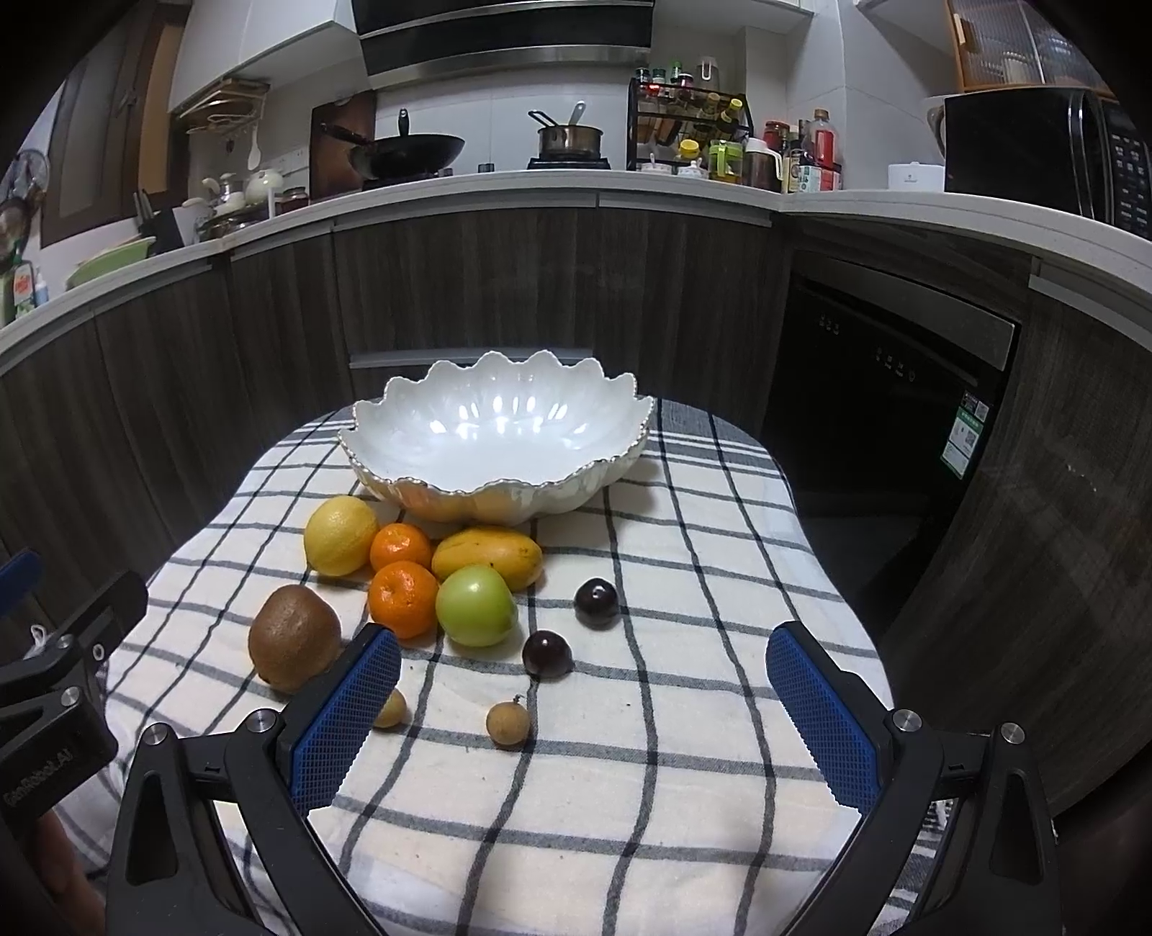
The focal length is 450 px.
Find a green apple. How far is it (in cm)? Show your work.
Pixel: (476, 606)
Edge pixels: (462, 568), (488, 647)
Span in pixels = √((488 - 462)² + (647 - 568)²) = 83 px
Real span ≈ 4.7 cm
Distance from the camera = focal length × real span / span in pixels = 450 × 4.7 / 83 = 25.5 cm
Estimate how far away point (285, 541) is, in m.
0.322
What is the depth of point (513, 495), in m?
0.287
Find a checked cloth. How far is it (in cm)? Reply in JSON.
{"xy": [613, 805], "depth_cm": 17.4}
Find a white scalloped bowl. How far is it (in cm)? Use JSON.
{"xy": [498, 438], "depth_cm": 46.9}
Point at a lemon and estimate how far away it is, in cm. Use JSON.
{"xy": [340, 536], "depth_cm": 27.4}
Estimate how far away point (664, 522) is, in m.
0.361
